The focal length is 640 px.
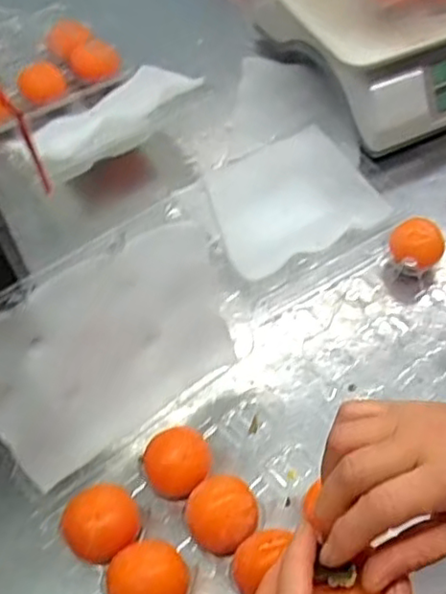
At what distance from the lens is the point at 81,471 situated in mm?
510

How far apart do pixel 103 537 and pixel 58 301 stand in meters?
0.170

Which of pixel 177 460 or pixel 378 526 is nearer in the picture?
pixel 378 526

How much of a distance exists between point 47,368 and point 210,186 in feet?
0.991

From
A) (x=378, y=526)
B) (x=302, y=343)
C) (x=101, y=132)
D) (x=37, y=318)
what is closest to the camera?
(x=378, y=526)

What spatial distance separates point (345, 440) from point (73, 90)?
643mm

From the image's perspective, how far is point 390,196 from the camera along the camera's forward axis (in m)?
0.685

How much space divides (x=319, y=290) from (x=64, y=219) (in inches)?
11.55

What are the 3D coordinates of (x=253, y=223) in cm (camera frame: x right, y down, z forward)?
(3.4, -7.5, 67.2)

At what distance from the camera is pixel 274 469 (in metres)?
0.519

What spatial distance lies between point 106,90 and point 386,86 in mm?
329

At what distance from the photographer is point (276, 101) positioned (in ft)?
2.609

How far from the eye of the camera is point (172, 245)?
1.536 feet

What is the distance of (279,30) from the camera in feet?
2.650

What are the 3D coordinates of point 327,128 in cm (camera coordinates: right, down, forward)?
(12.1, -19.0, 72.9)

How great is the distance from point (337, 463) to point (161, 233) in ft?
0.719

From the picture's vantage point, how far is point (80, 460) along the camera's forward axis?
1.668ft

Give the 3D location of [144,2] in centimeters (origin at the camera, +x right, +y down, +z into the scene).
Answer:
(-11.7, -46.0, 105.3)

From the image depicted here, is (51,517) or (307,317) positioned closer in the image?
(51,517)

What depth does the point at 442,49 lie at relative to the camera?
2.266 feet

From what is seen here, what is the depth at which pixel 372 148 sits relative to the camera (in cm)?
71.4

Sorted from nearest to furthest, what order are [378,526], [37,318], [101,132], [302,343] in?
[378,526] < [37,318] < [302,343] < [101,132]

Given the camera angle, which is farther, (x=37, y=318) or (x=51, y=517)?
(x=51, y=517)
